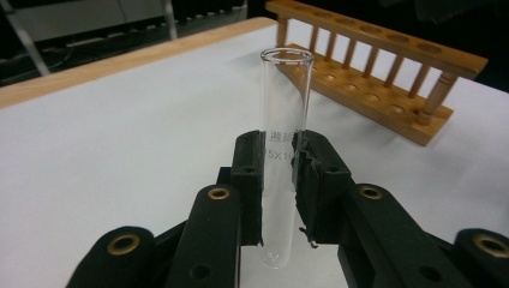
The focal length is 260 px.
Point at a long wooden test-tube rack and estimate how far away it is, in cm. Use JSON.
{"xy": [414, 115], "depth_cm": 28.1}
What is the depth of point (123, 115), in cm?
28.9
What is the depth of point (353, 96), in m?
0.305
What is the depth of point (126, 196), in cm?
21.2
